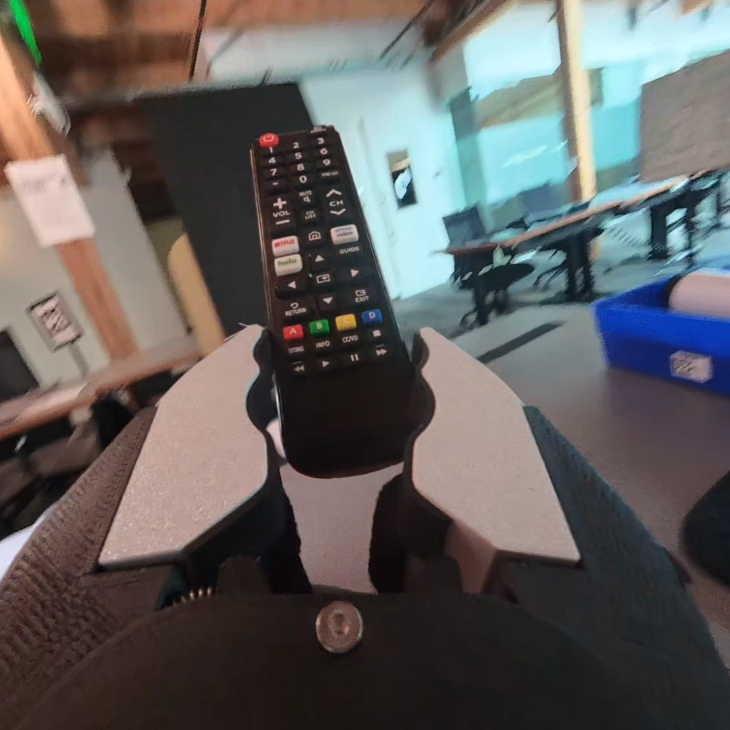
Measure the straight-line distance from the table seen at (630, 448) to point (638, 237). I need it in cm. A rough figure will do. 506 centimeters
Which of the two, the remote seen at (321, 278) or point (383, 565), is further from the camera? point (383, 565)
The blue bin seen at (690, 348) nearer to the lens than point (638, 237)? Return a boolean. true
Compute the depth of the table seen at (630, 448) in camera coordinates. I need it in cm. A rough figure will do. 45 centimeters
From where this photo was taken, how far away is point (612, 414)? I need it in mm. 518 millimeters
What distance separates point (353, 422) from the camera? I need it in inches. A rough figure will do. 5 inches
